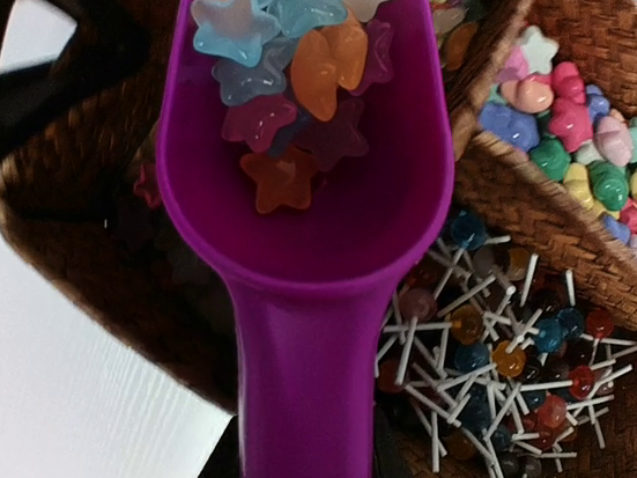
camera-to-point (97, 184) distance ... 15 centimetres
nearest pick (point (382, 64), point (251, 333)) ... point (251, 333)
estimated depth of point (275, 262) ... 7 centimetres
point (570, 468) depth from viewpoint ... 16 centimetres
farther from lens, point (327, 98) or point (304, 320) ... point (327, 98)
